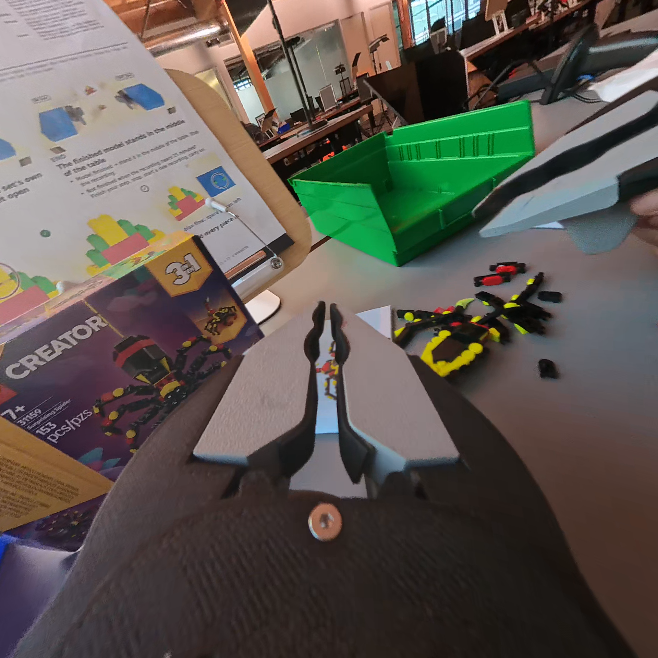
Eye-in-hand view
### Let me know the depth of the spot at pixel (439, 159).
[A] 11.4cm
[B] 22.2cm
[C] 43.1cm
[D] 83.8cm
C

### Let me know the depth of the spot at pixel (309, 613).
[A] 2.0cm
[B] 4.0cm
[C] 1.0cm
B

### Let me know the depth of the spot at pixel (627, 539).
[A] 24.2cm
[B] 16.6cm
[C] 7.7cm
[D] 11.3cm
D

